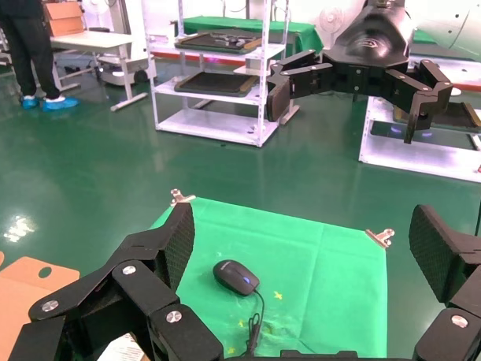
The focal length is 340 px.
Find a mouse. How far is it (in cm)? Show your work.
Position in the image: (234, 276)
Edges: (216, 264), (254, 289)
Apparent size = √((254 − 216)² + (289 − 264)²) = 45 px
Real size ≈ 9.9 cm
Depth = focal length × real size / apparent size = 340 × 9.9 / 45 = 74.8 cm
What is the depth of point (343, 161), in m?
2.776
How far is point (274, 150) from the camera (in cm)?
289.1
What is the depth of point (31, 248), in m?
1.793
